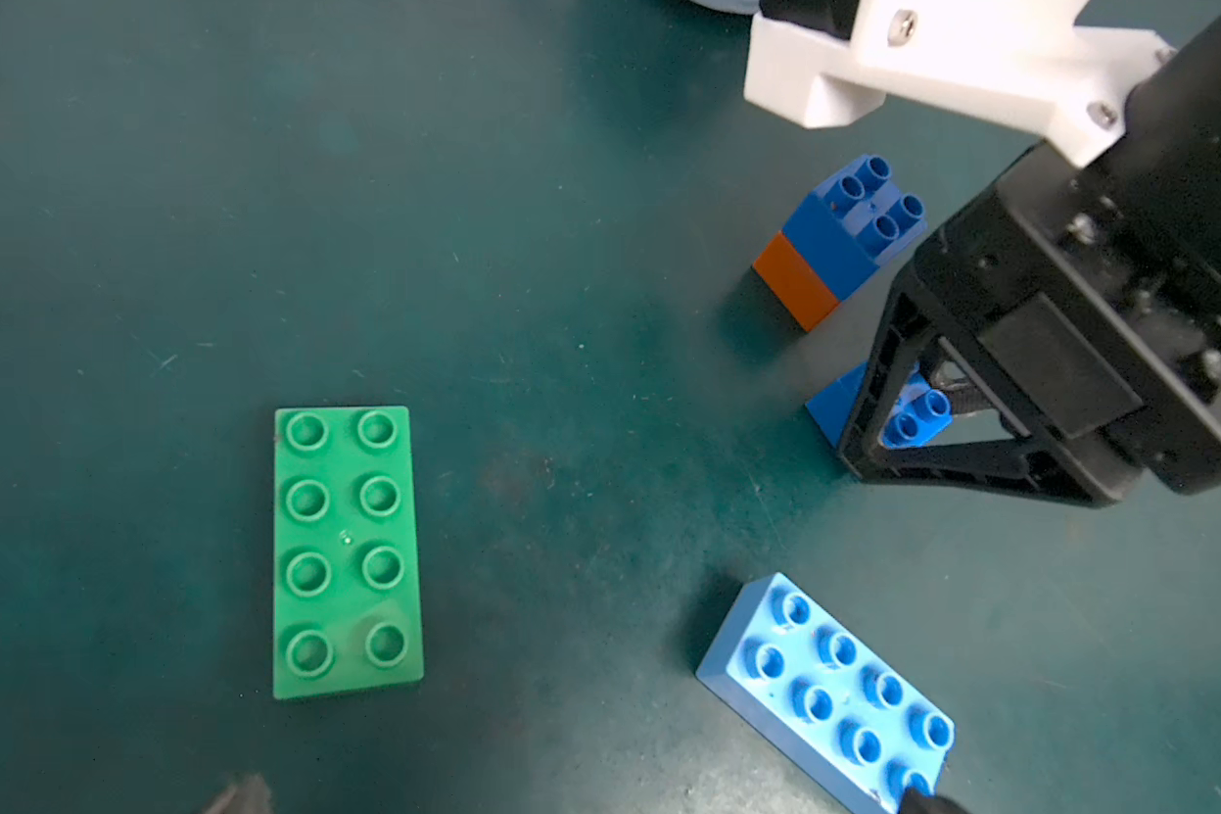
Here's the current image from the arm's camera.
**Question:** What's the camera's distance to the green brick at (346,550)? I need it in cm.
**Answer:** about 15.2cm

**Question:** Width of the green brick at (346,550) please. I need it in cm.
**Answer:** about 3.1cm

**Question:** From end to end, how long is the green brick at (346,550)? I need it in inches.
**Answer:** about 2.5in

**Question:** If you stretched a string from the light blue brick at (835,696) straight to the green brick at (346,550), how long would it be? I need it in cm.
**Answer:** about 12.8cm

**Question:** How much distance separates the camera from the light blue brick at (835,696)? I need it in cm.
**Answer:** about 17.2cm

